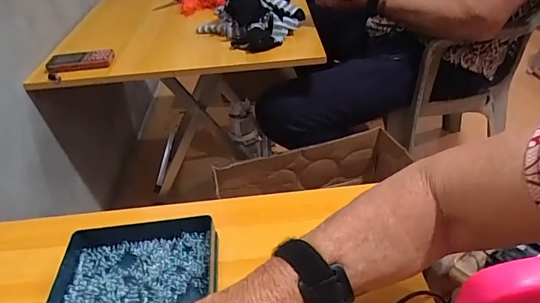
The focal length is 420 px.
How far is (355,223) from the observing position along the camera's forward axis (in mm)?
313

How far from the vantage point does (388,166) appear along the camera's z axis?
106.7cm

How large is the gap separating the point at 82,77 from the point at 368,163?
66.9 cm

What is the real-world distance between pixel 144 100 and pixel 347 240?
5.296ft

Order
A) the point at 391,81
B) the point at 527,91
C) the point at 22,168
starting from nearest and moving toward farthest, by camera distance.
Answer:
the point at 22,168 → the point at 391,81 → the point at 527,91

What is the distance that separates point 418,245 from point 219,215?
0.768 ft

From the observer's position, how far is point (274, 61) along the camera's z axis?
2.752 ft

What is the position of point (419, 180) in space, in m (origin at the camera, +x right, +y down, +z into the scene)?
(0.112, 0.022, 0.317)

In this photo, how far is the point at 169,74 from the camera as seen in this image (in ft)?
2.788

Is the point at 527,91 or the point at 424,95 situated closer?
the point at 424,95

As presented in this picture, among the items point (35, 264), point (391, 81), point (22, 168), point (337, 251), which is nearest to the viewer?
point (337, 251)

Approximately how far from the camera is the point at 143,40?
3.773 ft

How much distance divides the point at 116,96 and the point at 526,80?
4.957 feet

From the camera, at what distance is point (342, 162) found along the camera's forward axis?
1018 millimetres

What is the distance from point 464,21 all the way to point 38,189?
0.905 metres

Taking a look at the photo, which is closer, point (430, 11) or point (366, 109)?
point (430, 11)

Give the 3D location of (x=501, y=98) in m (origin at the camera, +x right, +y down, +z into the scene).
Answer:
(0.561, -0.129, 1.031)

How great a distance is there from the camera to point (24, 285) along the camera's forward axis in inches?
16.78

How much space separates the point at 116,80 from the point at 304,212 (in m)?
0.539

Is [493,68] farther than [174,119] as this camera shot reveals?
No

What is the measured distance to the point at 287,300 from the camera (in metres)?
0.290

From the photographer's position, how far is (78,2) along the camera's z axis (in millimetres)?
1187

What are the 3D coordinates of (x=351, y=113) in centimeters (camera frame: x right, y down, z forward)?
(18.7, -8.6, 97.6)
